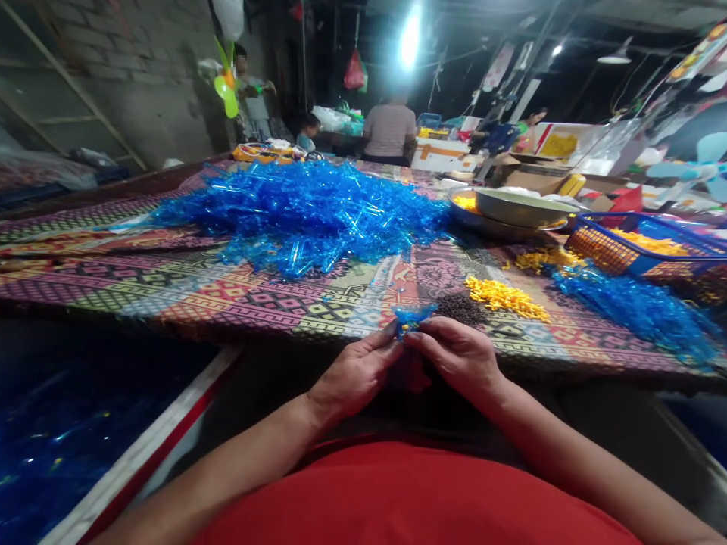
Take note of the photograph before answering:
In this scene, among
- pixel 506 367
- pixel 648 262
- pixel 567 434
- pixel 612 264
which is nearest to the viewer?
pixel 567 434

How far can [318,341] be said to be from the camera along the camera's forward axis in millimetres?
349

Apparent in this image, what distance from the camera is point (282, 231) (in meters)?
0.56

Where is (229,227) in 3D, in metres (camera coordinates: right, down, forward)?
(-0.307, -0.138, 0.557)

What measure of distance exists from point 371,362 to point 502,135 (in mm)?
1242

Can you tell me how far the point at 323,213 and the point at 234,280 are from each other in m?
0.27

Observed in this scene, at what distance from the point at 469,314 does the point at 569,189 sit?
1.12 meters

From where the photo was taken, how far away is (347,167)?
630mm

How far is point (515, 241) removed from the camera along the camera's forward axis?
690 mm

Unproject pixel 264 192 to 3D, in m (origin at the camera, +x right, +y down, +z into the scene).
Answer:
(-0.227, -0.243, 0.557)

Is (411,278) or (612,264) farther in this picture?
(612,264)

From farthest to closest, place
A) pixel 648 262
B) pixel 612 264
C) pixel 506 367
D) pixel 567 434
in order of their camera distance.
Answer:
pixel 612 264 > pixel 648 262 > pixel 506 367 > pixel 567 434

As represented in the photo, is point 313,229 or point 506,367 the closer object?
point 506,367

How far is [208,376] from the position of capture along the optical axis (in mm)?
399

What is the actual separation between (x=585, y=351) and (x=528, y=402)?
0.827 ft

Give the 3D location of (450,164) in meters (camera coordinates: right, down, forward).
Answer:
(0.794, -1.299, 2.139)

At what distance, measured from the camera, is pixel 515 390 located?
227mm

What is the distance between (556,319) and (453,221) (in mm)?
434

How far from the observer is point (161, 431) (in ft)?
1.09

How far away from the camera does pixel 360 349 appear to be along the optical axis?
0.853 feet

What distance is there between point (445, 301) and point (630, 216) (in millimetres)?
683

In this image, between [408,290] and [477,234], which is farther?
[477,234]

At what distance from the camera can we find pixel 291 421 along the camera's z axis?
0.22 m
